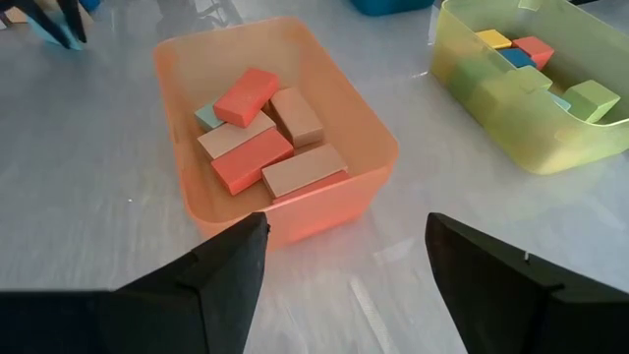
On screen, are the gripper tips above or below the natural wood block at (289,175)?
below
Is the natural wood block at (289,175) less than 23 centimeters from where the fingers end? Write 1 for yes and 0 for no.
1
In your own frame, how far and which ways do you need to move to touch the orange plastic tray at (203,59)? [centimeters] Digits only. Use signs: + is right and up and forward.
[-10.6, +5.3, +19.4]
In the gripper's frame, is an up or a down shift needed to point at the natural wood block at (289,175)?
down
